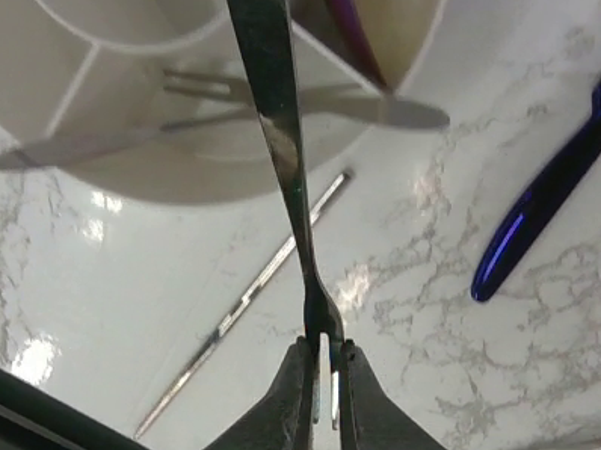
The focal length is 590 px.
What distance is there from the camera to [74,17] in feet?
0.475

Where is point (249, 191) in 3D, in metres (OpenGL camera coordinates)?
(-0.015, 0.010, -0.179)

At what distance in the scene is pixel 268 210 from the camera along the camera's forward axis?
274mm

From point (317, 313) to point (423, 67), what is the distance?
0.482ft

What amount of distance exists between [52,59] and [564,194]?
0.672 feet

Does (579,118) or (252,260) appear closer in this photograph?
(579,118)

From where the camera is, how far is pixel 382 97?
168 mm

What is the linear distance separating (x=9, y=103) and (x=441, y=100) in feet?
0.535

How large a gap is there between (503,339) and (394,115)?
4.68 inches

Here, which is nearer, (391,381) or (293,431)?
(293,431)

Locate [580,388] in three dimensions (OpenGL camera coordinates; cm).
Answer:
(14.0, -8.1, -28.0)

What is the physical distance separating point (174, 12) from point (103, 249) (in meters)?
0.115

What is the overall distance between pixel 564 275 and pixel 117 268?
0.212 metres

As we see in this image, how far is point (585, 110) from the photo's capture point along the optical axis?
24.7 cm

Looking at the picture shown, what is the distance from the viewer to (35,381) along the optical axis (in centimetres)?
31.4

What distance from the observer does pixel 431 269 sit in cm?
27.3

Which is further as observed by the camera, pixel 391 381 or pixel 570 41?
pixel 391 381

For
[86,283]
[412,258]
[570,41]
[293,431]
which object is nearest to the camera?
[293,431]

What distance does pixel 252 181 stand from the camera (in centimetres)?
18.5

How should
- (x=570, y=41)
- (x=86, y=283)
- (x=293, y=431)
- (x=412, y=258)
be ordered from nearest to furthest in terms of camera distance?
(x=293, y=431)
(x=570, y=41)
(x=412, y=258)
(x=86, y=283)

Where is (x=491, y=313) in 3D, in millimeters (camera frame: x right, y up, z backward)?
(91, -42, -275)

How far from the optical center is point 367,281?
0.912ft

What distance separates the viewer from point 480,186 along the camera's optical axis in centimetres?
26.0
